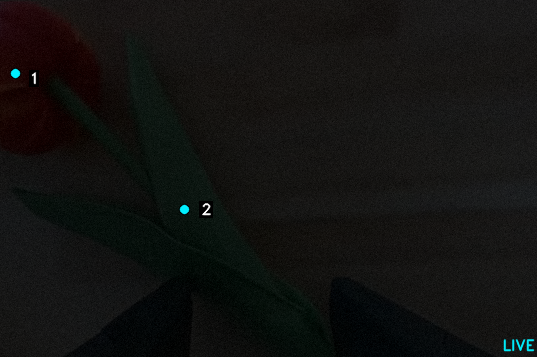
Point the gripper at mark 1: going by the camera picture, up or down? up
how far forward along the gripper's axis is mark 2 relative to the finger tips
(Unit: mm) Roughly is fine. 7 millimeters
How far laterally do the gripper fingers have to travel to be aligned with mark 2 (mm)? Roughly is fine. 21 millimeters to the left
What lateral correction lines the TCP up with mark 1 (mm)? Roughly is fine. 57 millimeters to the left
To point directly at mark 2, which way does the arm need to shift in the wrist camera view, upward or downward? up
